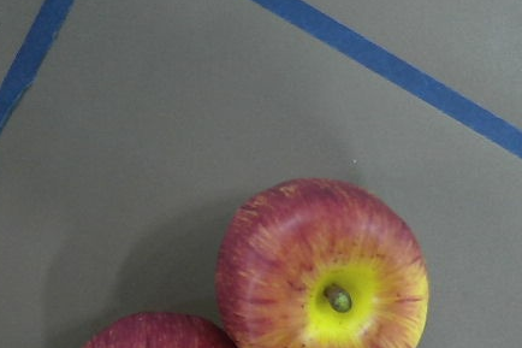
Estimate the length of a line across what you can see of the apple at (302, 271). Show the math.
True size: about 6.7 cm
Endpoints: (217, 257), (428, 294)
Size in the image = sqrt((428 - 217)^2 + (294 - 257)^2) = 214 px
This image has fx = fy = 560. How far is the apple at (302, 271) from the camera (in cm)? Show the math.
Distance from the camera = focal length * true size / size in the image = 560 * 6.7 / 214 = 17.5 cm
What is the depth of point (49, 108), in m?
0.21
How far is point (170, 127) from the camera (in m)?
0.22
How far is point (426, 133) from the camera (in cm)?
22.7
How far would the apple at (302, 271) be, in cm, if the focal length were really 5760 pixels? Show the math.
Distance from the camera = focal length * true size / size in the image = 5760 * 6.7 / 214 = 180.3 cm
